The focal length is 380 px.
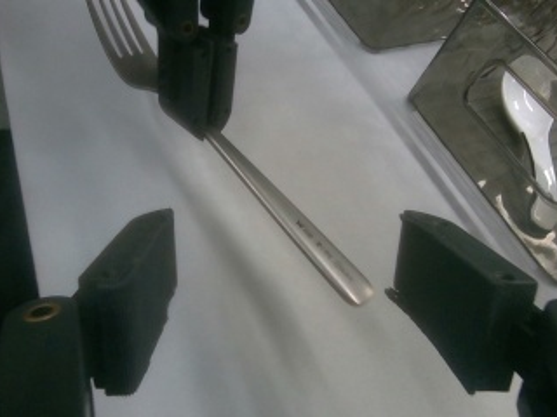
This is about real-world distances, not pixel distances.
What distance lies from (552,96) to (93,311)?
217mm

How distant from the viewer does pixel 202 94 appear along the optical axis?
14.9 centimetres

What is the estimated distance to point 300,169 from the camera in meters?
0.22

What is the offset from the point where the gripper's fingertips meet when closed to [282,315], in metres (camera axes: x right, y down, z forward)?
(0.001, 0.042, 0.059)

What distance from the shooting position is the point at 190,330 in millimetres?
158

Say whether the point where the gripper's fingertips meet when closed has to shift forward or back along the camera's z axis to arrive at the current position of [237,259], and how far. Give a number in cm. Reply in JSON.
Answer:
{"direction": "forward", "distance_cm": 6.7}

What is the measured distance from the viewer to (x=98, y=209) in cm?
17.5

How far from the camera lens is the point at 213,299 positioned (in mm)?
167

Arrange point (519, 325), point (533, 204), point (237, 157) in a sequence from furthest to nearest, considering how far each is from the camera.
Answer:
point (533, 204) → point (237, 157) → point (519, 325)

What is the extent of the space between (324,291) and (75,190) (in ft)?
0.42

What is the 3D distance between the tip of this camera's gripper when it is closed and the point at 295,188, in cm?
9.8

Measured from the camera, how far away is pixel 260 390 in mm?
154

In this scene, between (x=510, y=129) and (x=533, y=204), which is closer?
(x=533, y=204)

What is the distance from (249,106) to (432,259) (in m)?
0.17

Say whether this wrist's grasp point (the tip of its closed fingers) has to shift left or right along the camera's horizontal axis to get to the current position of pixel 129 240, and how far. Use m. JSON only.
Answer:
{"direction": "left", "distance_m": 0.034}

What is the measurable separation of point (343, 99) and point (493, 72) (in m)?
0.09

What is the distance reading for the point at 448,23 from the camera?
29.9 centimetres

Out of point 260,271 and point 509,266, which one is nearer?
point 509,266

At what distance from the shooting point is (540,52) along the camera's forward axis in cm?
18.8

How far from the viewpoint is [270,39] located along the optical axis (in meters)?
0.27

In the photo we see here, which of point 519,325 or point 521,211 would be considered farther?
point 521,211

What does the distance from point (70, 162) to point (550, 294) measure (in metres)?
0.26

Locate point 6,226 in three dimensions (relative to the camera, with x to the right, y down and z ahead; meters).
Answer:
(-0.179, 0.012, 0.235)

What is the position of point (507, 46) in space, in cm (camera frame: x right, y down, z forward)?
(11.6, -8.3, 20.0)

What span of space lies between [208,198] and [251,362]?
0.08m

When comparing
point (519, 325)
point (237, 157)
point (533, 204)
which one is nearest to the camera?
point (519, 325)

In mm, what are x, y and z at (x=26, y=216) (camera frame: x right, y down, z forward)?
(-116, 4, 165)
